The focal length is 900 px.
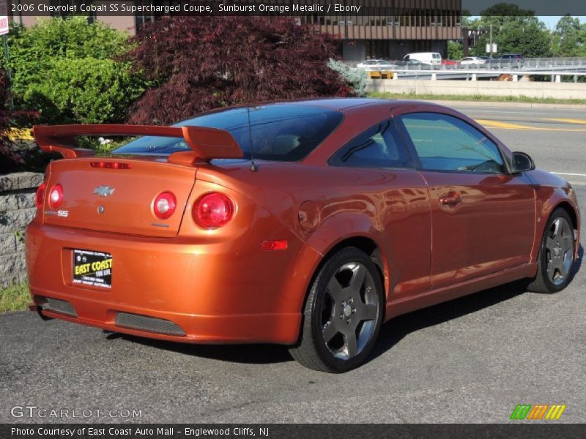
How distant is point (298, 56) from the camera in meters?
11.4

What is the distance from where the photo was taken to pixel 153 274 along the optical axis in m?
4.56

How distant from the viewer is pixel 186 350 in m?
5.46

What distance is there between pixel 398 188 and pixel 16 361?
250 centimetres

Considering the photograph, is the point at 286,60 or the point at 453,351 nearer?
the point at 453,351

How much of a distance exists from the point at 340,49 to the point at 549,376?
8.63m

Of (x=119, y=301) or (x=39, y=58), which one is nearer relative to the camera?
(x=119, y=301)

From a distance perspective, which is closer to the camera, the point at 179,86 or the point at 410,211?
the point at 410,211

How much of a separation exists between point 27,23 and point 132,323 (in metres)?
34.9

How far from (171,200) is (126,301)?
0.58 meters

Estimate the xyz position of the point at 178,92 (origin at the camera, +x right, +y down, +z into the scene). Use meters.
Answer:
(-1.40, -1.55, 10.96)

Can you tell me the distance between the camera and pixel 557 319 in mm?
6242

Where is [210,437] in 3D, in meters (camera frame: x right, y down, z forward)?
(-0.37, 0.99, 4.07)

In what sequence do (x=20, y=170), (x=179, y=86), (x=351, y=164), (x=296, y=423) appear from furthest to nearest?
1. (x=179, y=86)
2. (x=20, y=170)
3. (x=351, y=164)
4. (x=296, y=423)

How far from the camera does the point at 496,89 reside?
38438 mm

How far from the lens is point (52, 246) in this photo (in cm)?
498

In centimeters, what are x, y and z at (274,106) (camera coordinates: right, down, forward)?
(-12, -75, 594)

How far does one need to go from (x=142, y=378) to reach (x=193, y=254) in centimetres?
92

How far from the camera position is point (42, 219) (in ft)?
17.0

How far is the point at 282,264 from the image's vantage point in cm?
466

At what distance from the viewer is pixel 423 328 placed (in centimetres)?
600

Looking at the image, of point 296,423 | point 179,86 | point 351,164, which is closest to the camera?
point 296,423

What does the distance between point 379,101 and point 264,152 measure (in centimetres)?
115
